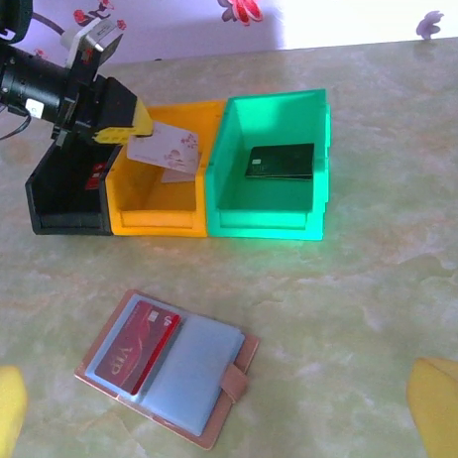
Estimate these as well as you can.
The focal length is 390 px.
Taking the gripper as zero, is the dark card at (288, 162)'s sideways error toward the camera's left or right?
right
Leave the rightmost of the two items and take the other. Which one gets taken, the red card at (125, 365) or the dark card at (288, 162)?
the red card
